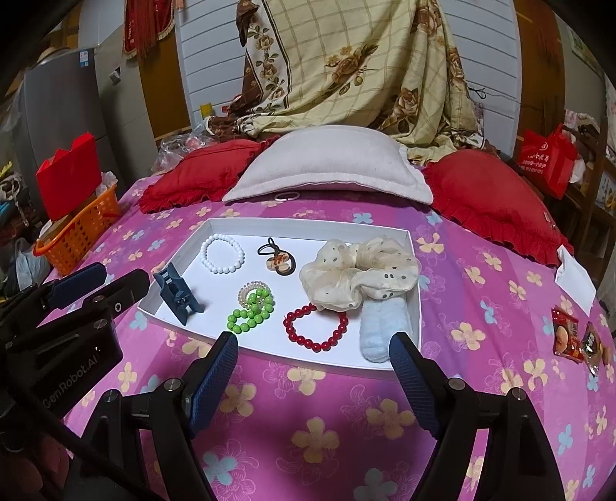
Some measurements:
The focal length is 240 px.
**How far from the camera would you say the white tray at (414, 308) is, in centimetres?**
About 23.7 centimetres.

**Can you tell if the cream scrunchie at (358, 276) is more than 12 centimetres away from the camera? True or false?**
True.

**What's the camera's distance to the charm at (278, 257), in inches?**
About 13.3 inches.

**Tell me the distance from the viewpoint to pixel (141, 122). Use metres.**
About 1.031 metres.

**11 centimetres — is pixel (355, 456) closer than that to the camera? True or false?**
False.

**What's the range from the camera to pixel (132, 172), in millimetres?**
About 1320 millimetres.

